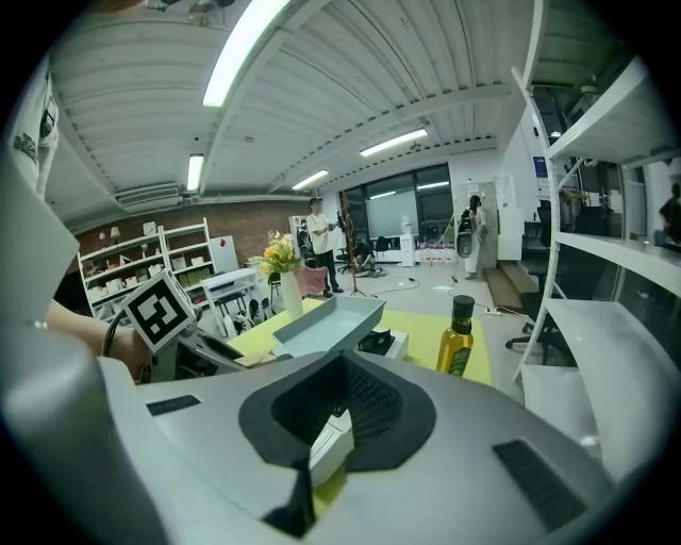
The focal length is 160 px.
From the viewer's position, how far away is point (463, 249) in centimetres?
243.4

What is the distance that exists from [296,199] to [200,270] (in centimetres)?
339.4

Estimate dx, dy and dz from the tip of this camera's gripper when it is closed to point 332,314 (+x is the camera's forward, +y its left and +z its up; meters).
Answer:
(0.295, 0.015, -0.052)

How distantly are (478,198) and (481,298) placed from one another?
1.891 m

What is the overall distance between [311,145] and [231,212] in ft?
9.052

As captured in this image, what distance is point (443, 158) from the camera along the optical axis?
9.586 feet

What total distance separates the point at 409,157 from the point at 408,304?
3.662 meters

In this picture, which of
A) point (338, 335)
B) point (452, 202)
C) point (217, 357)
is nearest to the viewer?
point (217, 357)

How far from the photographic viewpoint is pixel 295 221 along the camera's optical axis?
16.174 ft

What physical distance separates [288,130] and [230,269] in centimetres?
312.1

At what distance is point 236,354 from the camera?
0.711 ft

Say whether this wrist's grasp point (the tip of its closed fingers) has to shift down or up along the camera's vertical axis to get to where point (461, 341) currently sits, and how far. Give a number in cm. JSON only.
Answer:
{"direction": "down", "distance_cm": 5.9}

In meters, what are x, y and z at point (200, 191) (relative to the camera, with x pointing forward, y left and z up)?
(2.645, 3.082, 1.801)

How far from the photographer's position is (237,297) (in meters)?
2.570

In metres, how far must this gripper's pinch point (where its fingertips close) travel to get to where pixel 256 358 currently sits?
0.178

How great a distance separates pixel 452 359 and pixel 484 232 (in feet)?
11.876

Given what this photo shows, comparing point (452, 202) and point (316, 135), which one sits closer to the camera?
point (316, 135)

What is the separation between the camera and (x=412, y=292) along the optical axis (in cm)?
251.0

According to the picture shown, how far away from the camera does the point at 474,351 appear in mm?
335

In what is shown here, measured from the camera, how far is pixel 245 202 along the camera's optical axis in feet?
12.943

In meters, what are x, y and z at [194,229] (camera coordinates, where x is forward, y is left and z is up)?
(2.819, 3.299, 0.984)

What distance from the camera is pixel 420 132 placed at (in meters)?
1.834

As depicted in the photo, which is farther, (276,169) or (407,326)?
(276,169)

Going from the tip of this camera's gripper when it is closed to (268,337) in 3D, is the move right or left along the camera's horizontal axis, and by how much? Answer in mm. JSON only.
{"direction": "left", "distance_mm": 264}

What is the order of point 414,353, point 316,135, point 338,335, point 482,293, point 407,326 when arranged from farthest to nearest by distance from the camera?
point 316,135, point 482,293, point 407,326, point 414,353, point 338,335

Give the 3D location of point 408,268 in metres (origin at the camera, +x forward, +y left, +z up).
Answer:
(3.741, -1.615, 0.106)

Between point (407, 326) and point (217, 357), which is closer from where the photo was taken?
point (217, 357)
